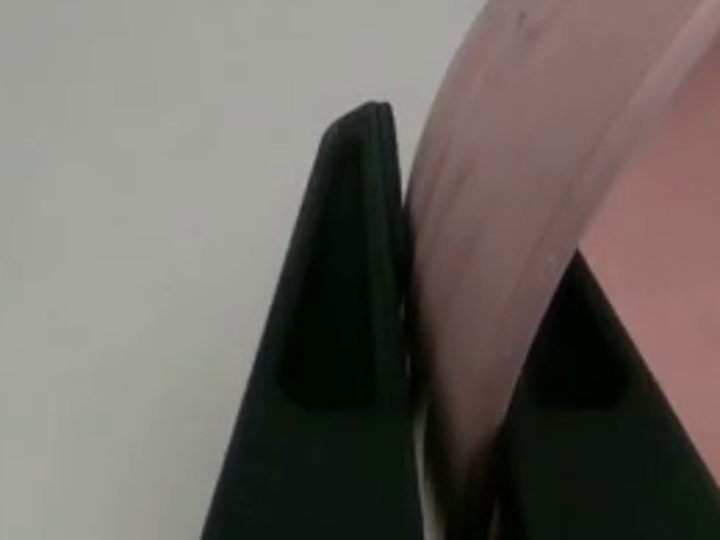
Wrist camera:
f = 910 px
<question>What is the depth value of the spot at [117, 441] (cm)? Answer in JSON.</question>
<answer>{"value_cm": 36.1}</answer>
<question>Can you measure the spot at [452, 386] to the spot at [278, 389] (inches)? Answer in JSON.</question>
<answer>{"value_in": 0.6}</answer>
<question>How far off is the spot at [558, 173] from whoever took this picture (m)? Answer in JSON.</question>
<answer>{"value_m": 0.069}</answer>
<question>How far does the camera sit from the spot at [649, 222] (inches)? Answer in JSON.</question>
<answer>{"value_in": 5.7}</answer>
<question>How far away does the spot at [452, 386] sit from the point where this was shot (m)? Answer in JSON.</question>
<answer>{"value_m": 0.079}</answer>
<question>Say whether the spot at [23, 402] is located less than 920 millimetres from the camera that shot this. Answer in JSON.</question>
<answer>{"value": true}</answer>
